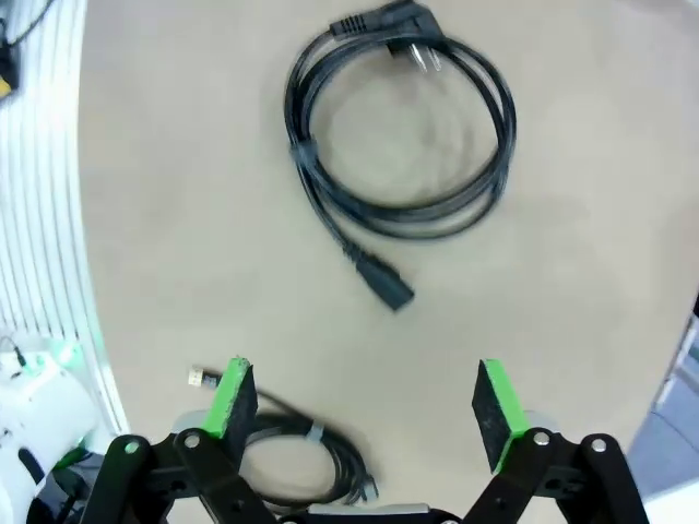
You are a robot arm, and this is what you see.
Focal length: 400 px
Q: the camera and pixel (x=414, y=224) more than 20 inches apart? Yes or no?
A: no
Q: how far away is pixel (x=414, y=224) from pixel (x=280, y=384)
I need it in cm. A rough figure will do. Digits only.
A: 18
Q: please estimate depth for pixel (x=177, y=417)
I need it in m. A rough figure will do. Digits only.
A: 0.34
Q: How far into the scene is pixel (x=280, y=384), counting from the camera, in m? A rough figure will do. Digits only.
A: 0.33
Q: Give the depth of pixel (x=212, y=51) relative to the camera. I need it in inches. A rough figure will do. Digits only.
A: 9
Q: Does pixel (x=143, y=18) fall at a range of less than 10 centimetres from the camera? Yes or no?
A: no
